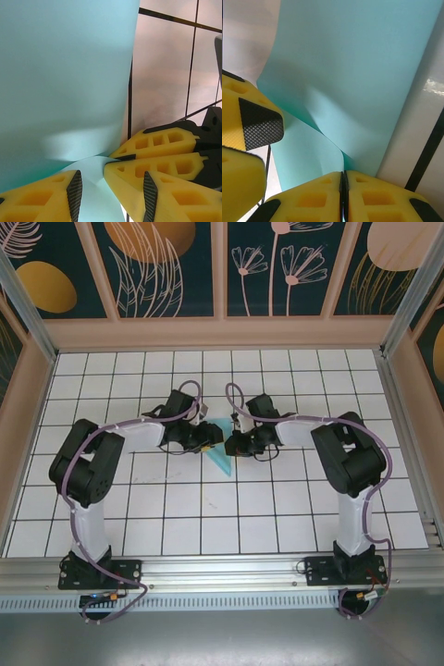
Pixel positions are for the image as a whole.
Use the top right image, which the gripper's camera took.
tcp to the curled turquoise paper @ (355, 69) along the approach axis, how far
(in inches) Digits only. 0.6
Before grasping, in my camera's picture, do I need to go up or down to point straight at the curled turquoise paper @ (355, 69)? up
